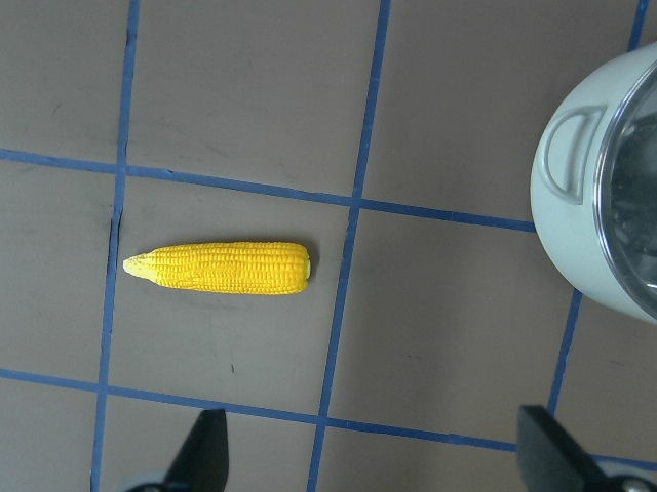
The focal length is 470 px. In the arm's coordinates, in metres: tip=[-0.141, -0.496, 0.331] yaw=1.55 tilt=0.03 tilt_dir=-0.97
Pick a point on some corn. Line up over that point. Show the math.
Corn: at (268, 269)
Spot straight below the gripper: (352, 263)
Error right in the picture ≈ -0.080 m
Error up in the picture ≈ 0.002 m
Picture right, in the arm's axes = (cos(yaw), sin(yaw)) = (cos(1.55), sin(1.55)) = (0.021, 1.000)
Picture up, in the arm's axes = (-sin(yaw), cos(yaw)) = (-1.000, 0.021)
Move = error right * picture right + error up * picture up = -0.080 * (0.021, 1.000) + 0.002 * (-1.000, 0.021) = (-0.004, -0.080) m
Goal = tip + move = (-0.141, -0.496) + (-0.004, -0.080) = (-0.145, -0.576) m
Distance to move = sqrt((-0.004)^2 + (-0.080)^2) = 0.080 m
Lined up before the move (within 0.02 m)? 0.080 >= 0.02, so no
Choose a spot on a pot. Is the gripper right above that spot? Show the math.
Pot: at (593, 173)
Spot straight below the gripper: (352, 263)
Error right in the picture ≈ 0.172 m
Error up in the picture ≈ 0.087 m
Picture right, in the arm's axes = (cos(yaw), sin(yaw)) = (cos(1.55), sin(1.55)) = (0.021, 1.000)
Picture up, in the arm's axes = (-sin(yaw), cos(yaw)) = (-1.000, 0.021)
Move = error right * picture right + error up * picture up = 0.172 * (0.021, 1.000) + 0.087 * (-1.000, 0.021) = (-0.083, 0.174) m
Goal = tip + move = (-0.141, -0.496) + (-0.083, 0.174) = (-0.224, -0.322) m
Distance to move = sqrt((-0.083)^2 + 0.174^2) = 0.193 m
Lined up (within 0.02 m)? 0.193 >= 0.02, so no
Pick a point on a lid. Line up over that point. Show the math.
Lid: at (623, 197)
Spot straight below the gripper: (352, 263)
Error right in the picture ≈ 0.249 m
Error up in the picture ≈ 0.067 m
Picture right, in the arm's axes = (cos(yaw), sin(yaw)) = (cos(1.55), sin(1.55)) = (0.021, 1.000)
Picture up, in the arm's axes = (-sin(yaw), cos(yaw)) = (-1.000, 0.021)
Move = error right * picture right + error up * picture up = 0.249 * (0.021, 1.000) + 0.067 * (-1.000, 0.021) = (-0.062, 0.250) m
Goal = tip + move = (-0.141, -0.496) + (-0.062, 0.250) = (-0.203, -0.246) m
Distance to move = sqrt((-0.062)^2 + 0.250^2) = 0.258 m
Lined up before the move (within 0.02 m)? 0.258 >= 0.02, so no
